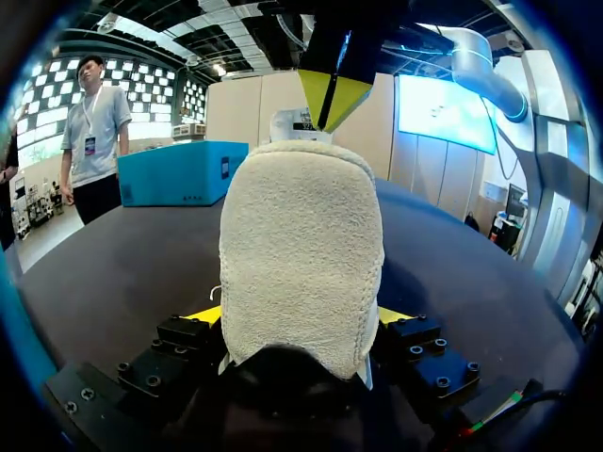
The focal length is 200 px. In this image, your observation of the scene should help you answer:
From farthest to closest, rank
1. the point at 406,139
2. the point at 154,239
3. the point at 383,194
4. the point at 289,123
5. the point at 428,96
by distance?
the point at 406,139, the point at 428,96, the point at 383,194, the point at 154,239, the point at 289,123

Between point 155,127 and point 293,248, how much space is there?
250.55 inches

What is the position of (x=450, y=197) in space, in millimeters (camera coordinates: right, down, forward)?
(1978, -439, 2043)

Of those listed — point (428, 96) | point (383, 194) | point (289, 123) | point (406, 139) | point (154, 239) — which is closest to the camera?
point (289, 123)

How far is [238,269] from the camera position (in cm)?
7.3

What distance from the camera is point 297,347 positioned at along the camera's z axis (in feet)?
0.220

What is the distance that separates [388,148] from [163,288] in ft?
7.586

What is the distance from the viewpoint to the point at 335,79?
8.8cm

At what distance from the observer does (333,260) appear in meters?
0.070

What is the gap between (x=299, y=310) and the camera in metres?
0.070

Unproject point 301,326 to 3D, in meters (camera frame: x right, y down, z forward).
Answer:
(0.001, 0.036, 0.069)

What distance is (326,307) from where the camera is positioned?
0.069 m

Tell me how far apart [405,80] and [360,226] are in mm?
2273

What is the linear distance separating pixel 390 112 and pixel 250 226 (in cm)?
235.8

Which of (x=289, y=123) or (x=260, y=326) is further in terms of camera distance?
(x=289, y=123)

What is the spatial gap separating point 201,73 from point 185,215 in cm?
665.5

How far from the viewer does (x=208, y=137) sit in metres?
2.361

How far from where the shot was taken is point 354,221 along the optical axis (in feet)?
0.232

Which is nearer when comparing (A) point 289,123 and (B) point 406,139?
(A) point 289,123

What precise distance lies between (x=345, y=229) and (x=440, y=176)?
105.39 inches

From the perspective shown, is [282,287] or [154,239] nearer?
[282,287]

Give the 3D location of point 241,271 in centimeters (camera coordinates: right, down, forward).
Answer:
(-2.2, 1.6, 7.3)

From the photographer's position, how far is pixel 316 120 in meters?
0.102
